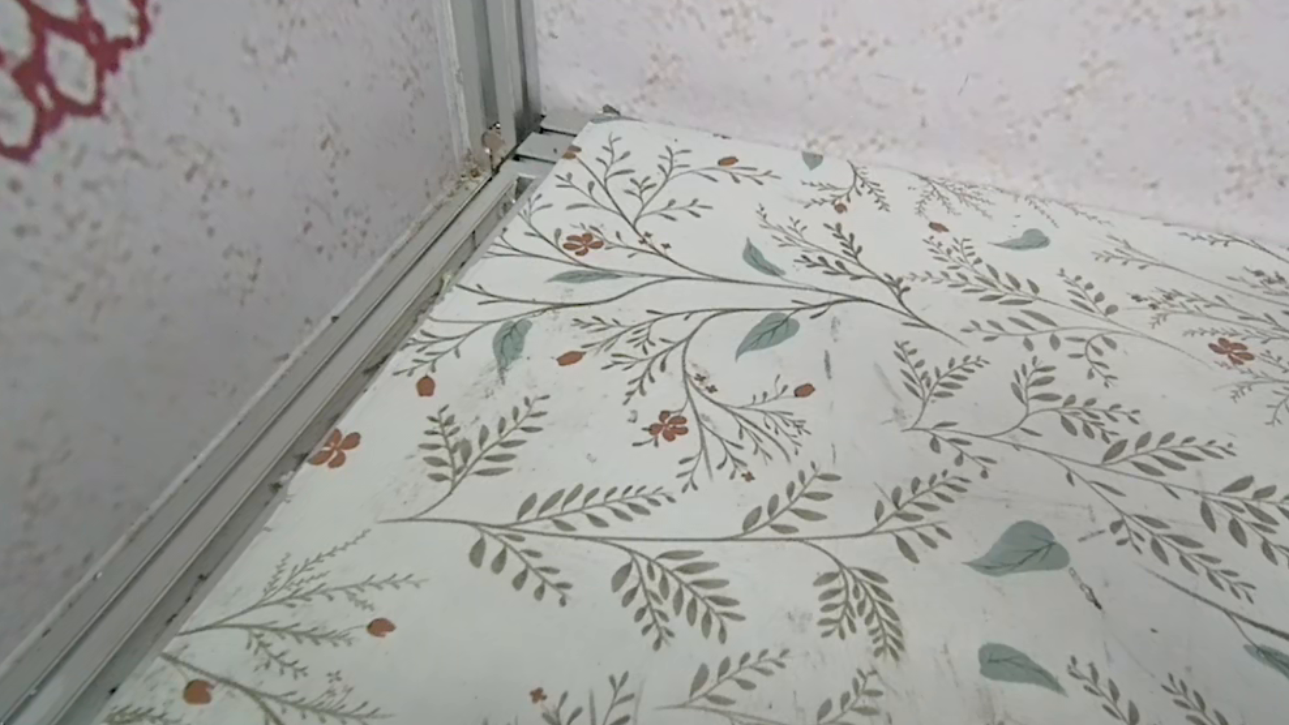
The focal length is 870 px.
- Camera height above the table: 20.7 cm
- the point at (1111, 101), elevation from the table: 3.3 cm
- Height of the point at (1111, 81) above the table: 4.1 cm
